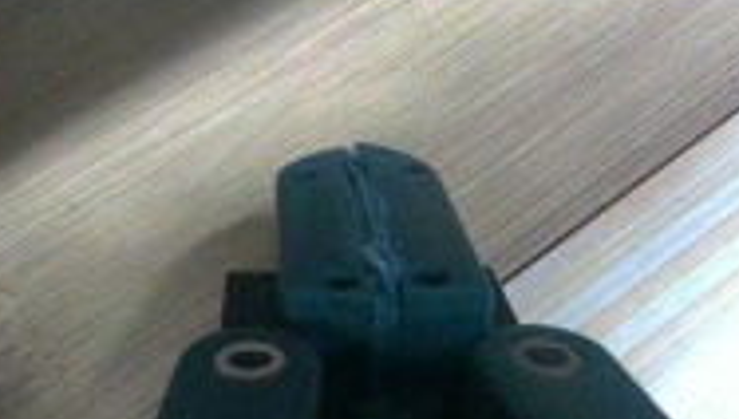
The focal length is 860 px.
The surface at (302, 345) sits 7.4cm from the camera.
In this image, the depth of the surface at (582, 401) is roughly 6.8cm.
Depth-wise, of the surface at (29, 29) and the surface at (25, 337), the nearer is the surface at (25, 337).
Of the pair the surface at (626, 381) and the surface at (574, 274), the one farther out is the surface at (574, 274).
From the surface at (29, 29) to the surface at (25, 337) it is 5.4cm.
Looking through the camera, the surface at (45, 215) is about 12.1cm away.
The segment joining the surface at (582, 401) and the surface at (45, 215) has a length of 8.3cm.
